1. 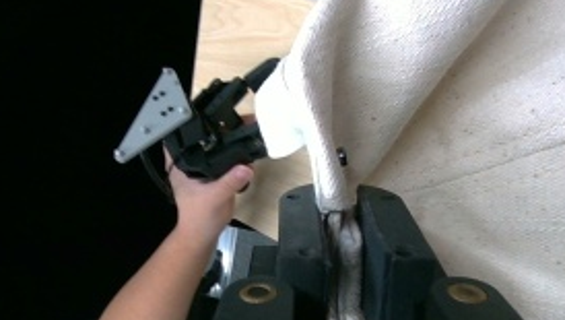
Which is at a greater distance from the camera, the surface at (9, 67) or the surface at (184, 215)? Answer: surface at (9, 67)
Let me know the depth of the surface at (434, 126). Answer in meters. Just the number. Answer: 0.162
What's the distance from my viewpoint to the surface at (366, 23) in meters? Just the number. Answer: 0.127
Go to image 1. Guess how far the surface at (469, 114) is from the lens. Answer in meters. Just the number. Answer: 0.160
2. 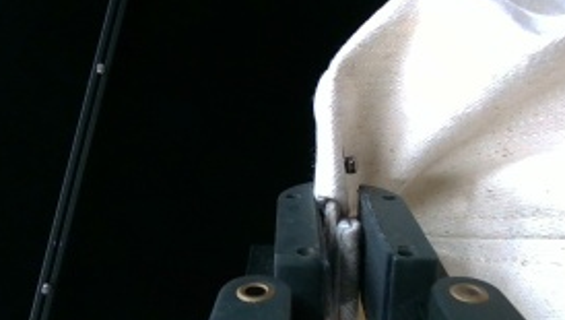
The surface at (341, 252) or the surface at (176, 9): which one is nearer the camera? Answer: surface at (341, 252)
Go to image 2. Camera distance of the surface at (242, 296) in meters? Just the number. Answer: 0.072
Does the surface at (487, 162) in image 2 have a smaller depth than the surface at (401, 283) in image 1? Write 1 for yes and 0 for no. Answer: 0
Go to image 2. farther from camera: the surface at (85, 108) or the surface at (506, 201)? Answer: surface at (85, 108)
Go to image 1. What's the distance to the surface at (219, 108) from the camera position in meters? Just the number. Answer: 0.430
